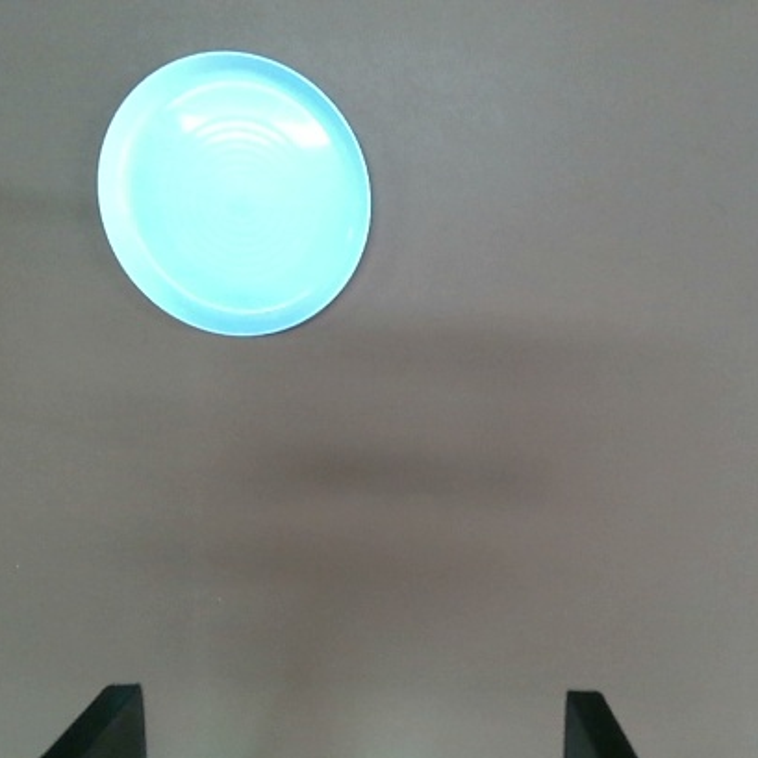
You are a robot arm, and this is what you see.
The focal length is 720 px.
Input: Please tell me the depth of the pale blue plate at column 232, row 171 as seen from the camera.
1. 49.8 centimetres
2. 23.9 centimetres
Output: 1
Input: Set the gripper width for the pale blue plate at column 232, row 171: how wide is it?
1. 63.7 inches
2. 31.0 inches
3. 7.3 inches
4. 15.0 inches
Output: 3
